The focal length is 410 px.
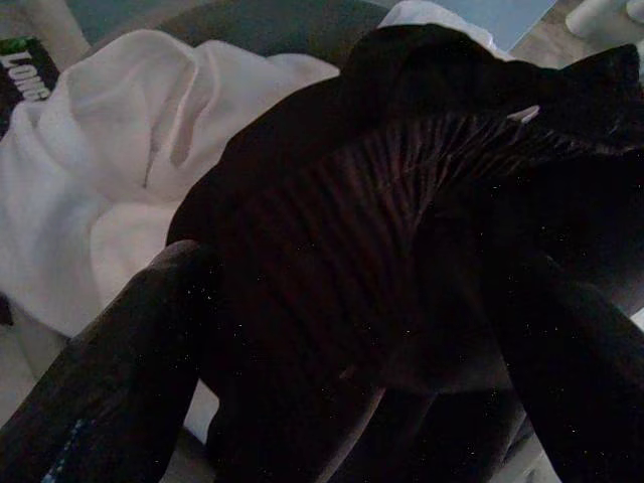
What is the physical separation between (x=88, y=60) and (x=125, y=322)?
172 millimetres

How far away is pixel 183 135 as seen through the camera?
204 millimetres

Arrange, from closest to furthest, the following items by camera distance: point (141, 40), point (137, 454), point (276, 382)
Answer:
point (137, 454), point (276, 382), point (141, 40)

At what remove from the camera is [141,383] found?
63mm

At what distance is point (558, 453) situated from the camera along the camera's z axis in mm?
70

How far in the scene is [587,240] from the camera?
0.120m

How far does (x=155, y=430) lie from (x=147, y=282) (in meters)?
0.025

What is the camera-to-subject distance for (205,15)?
9.16 inches

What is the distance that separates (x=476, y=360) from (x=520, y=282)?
0.028 metres

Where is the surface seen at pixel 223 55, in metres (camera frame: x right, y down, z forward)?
(-0.053, -0.095, 0.210)

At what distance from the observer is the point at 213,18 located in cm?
23.7

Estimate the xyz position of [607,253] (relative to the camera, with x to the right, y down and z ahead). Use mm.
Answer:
(82, 4, 119)

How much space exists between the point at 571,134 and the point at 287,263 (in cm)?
9.0

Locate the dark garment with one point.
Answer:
[383,200]

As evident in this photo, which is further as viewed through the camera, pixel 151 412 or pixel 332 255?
pixel 332 255

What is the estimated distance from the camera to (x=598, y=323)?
0.066 metres

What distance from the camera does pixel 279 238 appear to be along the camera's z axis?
0.101 meters

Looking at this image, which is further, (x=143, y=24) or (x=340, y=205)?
(x=143, y=24)
